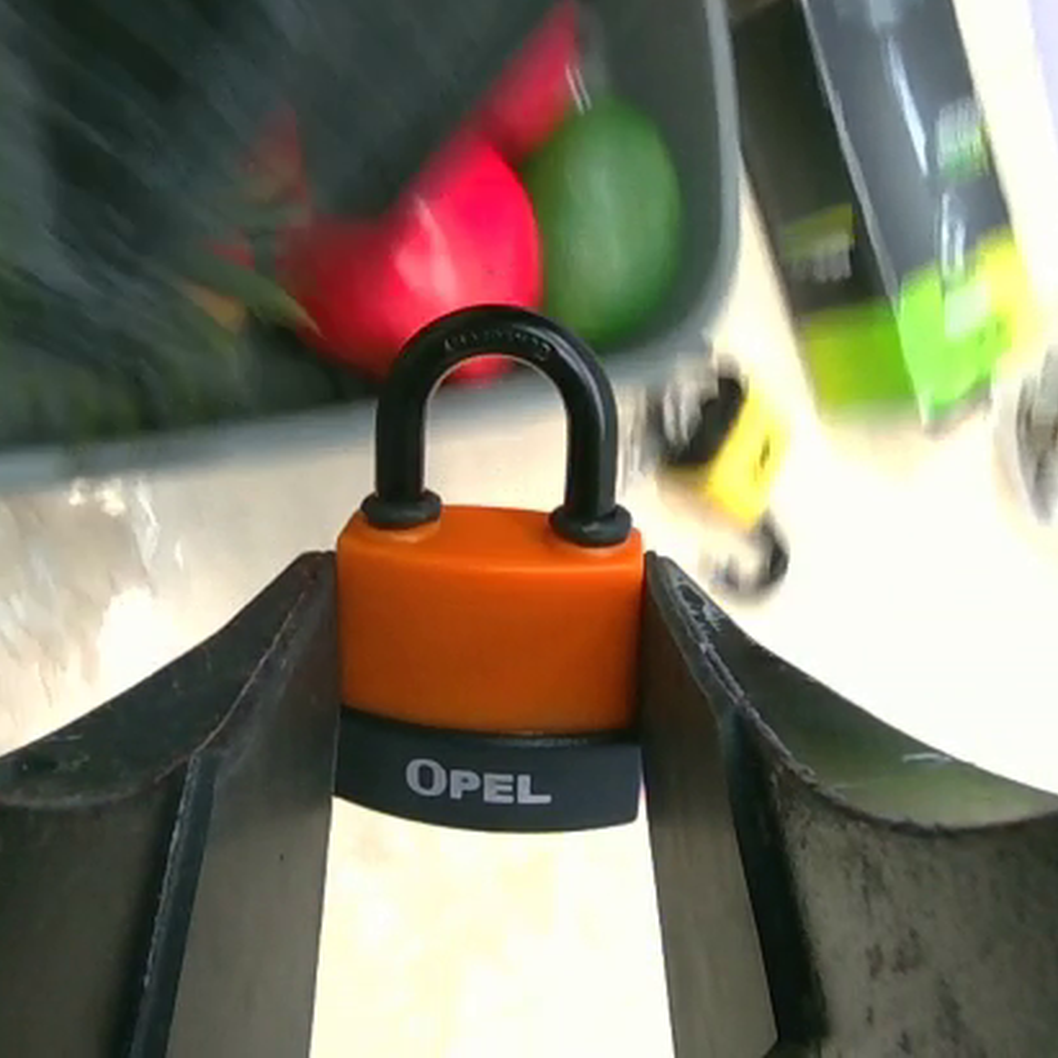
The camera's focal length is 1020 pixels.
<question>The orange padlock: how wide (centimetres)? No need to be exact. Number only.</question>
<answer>4</answer>
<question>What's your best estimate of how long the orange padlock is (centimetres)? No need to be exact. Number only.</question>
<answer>7</answer>
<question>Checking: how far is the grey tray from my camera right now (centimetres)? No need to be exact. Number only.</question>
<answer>36</answer>
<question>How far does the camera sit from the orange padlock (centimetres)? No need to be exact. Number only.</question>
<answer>13</answer>
